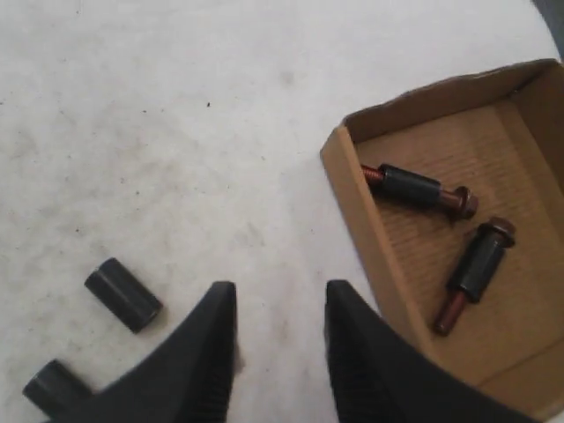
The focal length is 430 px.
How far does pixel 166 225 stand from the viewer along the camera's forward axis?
22.5 centimetres

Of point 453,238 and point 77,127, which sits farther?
point 453,238

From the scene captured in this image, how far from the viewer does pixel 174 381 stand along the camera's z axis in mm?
70

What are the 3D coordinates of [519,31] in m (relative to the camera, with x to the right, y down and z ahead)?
(0.163, -0.111, 0.301)

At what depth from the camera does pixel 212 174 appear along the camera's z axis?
236 mm

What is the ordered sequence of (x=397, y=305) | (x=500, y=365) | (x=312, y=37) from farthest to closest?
(x=312, y=37) → (x=500, y=365) → (x=397, y=305)

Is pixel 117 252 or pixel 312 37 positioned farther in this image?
pixel 312 37

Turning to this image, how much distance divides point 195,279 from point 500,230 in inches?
6.64

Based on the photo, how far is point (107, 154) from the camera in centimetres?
22.9

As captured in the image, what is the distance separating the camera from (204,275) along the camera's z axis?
0.223 m

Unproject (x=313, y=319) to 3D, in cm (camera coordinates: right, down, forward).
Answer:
(1.6, 6.7, 22.7)

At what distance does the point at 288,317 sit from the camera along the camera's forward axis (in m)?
0.225

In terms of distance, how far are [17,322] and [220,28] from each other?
0.189 metres

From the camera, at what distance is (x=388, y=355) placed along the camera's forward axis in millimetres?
80

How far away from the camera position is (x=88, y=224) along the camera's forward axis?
219 millimetres

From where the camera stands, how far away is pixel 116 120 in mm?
234

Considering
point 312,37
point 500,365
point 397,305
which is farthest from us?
point 312,37

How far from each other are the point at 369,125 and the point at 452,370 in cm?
14.0

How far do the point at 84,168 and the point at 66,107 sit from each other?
0.115 feet

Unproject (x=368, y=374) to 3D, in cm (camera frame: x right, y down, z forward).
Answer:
(1.5, 3.2, 7.6)

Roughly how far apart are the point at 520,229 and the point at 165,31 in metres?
0.241

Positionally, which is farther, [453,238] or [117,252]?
[453,238]
